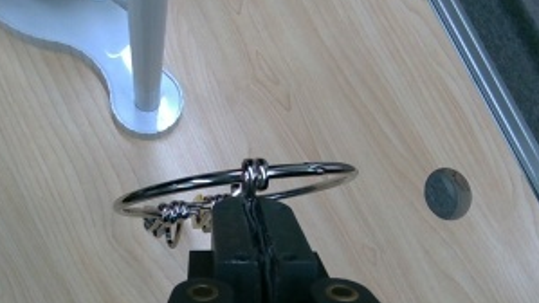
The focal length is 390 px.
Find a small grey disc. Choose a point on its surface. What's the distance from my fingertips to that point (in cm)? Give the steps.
Where the fingertips would meet: pixel (244, 226), depth ≈ 11.2 cm
Small grey disc: pixel (449, 192), depth ≈ 37.0 cm
Ahead = object depth - fingertip depth = 37.0 - 11.2 = 25.8 cm
Right of the fingertips ≈ 21.5 cm
Down from the fingertips ≈ -1.7 cm
Total distance = √(ahead² + right² + down²) = √(25.8² + 21.5² + (-1.7)²) = 33.6 cm
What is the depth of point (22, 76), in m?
0.314
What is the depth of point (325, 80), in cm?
35.4
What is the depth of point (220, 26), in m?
0.345
